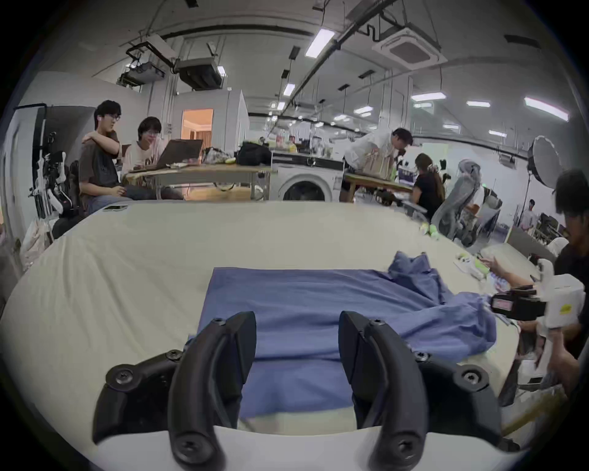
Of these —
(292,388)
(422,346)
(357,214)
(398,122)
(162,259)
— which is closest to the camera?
(292,388)

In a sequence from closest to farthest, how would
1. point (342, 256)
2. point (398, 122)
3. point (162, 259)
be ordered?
point (162, 259) < point (342, 256) < point (398, 122)

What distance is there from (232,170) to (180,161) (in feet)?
1.602

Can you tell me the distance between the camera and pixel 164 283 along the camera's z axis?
28.9cm

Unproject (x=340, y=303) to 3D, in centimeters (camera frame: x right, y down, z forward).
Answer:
(8.5, 12.7, 30.5)

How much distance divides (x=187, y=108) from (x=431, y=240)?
6842mm

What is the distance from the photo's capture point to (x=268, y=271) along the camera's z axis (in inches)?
14.45

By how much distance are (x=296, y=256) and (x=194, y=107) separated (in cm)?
651.7

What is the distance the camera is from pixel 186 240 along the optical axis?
1.497ft

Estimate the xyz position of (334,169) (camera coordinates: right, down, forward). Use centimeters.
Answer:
(31.3, -52.5, 129.1)

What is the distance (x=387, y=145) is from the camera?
144.3 centimetres

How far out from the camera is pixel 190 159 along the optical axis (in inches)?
43.91

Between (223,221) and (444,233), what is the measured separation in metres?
1.574

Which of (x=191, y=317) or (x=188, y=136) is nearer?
(x=191, y=317)

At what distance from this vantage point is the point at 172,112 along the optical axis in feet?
12.630

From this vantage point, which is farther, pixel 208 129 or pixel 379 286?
pixel 208 129

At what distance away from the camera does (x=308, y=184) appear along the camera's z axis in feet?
4.326

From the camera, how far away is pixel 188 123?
4.364m

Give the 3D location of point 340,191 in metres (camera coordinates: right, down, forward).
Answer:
(0.377, -0.371, 1.394)

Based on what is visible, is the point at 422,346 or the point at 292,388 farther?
the point at 422,346

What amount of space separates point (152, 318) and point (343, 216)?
2.725 feet

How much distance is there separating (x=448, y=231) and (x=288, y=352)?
1.551 meters

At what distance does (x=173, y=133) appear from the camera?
166.85 inches
